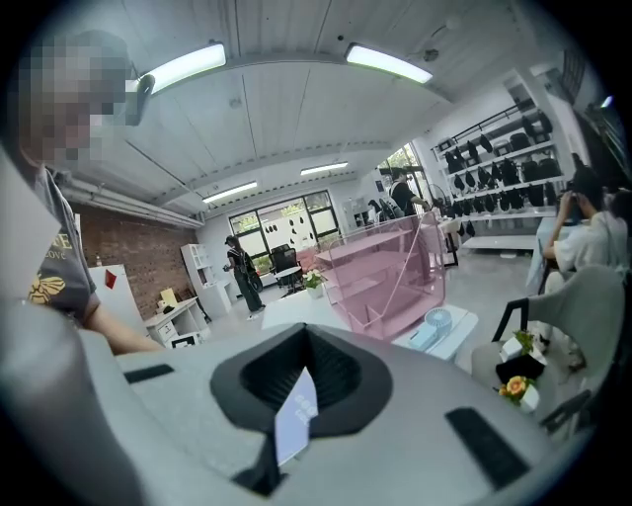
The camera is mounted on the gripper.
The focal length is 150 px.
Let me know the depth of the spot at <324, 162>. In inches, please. 139.6 inches
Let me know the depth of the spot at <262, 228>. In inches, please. 172.5 inches
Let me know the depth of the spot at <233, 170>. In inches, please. 96.7 inches
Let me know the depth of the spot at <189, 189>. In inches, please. 85.5 inches
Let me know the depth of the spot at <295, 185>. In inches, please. 172.9 inches
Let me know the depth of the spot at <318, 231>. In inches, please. 182.9 inches
